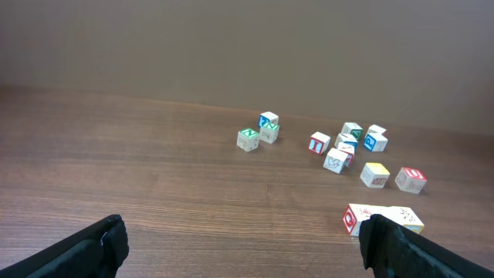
**Under 320 mm from my fingertips to the pale wooden cube at pixel (411, 180)? True or false?**
False

**Under 200 mm from my fingertips to the green-lettered cube at pixel (248, 139)? True or false?**
False

